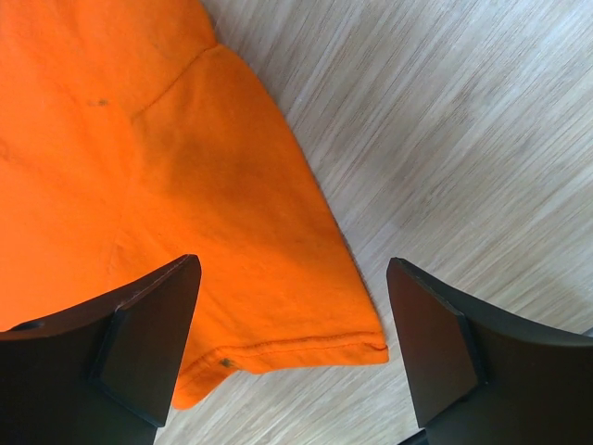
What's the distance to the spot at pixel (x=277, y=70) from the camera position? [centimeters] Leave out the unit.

14.2

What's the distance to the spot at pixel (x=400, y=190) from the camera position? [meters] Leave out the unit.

0.153

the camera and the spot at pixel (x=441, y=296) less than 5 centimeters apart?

No

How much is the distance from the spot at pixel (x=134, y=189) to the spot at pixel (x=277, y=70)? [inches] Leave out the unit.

3.5

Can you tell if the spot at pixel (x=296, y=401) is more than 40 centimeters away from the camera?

No

